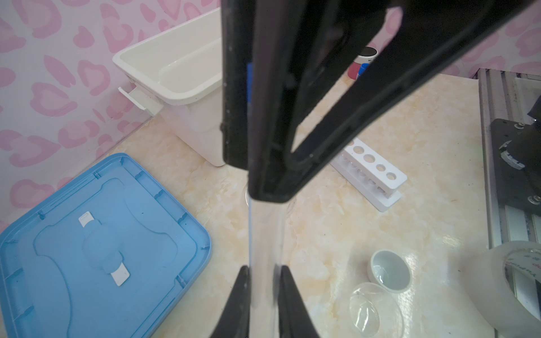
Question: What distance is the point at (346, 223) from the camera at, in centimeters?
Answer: 30.1 centimeters.

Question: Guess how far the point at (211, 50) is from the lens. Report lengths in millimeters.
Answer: 458 millimeters.

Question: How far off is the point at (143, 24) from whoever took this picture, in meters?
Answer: 0.457 meters.

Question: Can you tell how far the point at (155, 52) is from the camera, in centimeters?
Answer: 37.7 centimeters.

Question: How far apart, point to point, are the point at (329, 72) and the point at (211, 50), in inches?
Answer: 18.7 inches.

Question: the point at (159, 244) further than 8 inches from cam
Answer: Yes.

